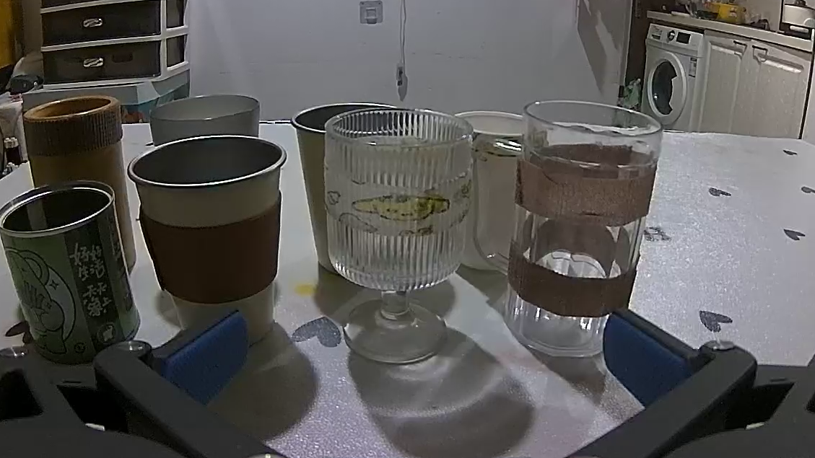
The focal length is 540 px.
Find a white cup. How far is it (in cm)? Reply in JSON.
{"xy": [493, 137], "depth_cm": 32.1}
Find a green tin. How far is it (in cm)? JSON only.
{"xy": [66, 267], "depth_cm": 22.3}
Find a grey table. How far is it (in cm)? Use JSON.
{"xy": [751, 194], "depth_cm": 52.4}
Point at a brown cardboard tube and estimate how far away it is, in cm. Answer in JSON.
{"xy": [71, 143], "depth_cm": 27.8}
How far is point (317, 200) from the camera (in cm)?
33.4
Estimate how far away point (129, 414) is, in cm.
7.6
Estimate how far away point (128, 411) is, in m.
0.075
